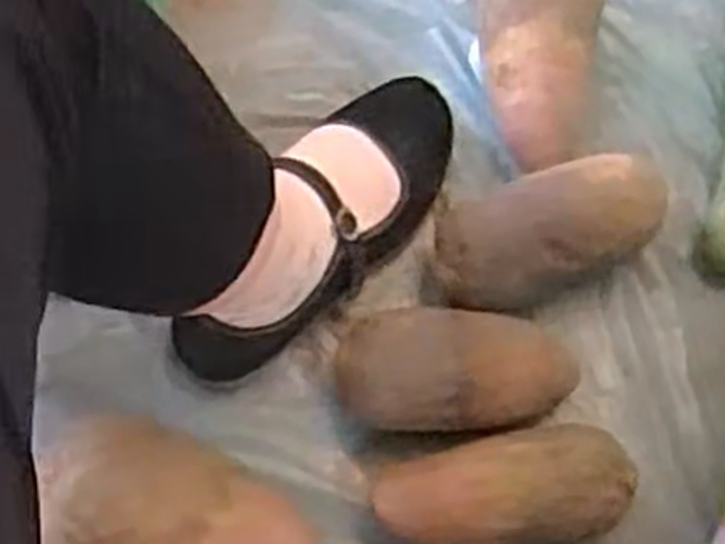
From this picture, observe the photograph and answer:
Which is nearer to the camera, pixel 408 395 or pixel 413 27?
pixel 408 395

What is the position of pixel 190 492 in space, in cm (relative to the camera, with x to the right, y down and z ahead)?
(-9.2, 11.8, 63.0)

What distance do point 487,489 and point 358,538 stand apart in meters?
0.091

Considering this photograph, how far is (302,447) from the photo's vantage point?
0.722m

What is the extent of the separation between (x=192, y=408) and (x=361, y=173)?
0.589ft

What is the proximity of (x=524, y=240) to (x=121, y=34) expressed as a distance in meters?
0.358

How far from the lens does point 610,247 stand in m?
0.707

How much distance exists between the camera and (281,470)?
715 mm

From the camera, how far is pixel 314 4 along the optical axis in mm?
830

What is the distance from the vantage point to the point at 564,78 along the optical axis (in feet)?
2.441

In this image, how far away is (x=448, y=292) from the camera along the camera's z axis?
710 millimetres

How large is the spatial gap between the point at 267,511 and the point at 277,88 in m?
0.301

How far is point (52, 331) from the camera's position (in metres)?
0.706

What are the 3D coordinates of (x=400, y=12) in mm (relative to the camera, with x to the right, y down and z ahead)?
(27, -184, 824)

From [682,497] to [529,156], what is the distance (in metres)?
0.237

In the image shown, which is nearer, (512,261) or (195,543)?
(195,543)

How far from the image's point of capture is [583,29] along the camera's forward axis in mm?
757

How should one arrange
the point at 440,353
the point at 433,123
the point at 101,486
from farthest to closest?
the point at 433,123
the point at 440,353
the point at 101,486

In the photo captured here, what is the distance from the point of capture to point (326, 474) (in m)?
0.716

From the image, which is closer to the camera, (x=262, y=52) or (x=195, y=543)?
(x=195, y=543)

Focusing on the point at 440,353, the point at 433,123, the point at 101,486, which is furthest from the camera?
the point at 433,123

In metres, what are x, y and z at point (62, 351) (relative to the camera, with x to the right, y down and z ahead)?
(-0.180, 0.048, 0.708)

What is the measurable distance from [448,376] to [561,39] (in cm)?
24.0
